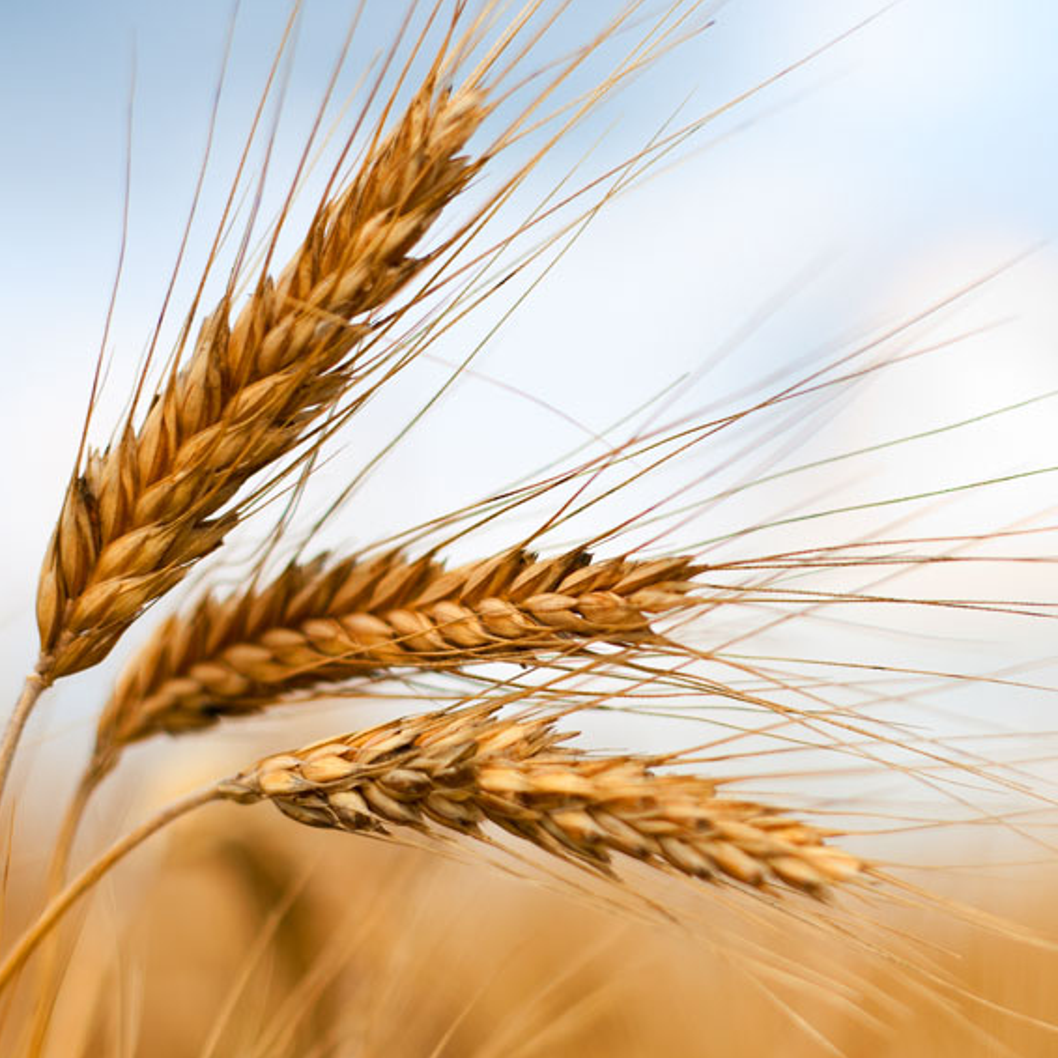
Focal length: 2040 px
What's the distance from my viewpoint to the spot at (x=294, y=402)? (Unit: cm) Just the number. 28.4
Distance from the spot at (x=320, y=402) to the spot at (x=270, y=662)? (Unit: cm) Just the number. 4.2
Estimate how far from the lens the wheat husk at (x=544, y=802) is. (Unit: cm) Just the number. 25.6
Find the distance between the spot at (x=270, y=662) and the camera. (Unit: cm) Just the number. 30.3
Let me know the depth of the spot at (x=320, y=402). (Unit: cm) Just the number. 28.7
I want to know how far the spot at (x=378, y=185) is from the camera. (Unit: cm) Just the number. 28.6
